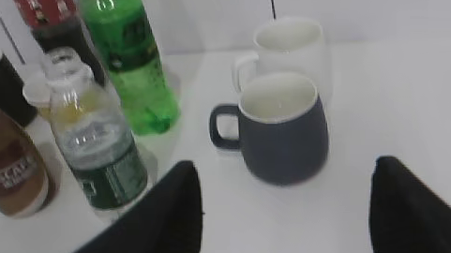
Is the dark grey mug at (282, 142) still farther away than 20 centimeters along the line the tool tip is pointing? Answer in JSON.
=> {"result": true}
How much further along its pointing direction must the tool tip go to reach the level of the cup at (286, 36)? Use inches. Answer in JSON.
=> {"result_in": 17}
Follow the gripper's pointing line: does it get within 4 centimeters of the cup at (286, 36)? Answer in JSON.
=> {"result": false}
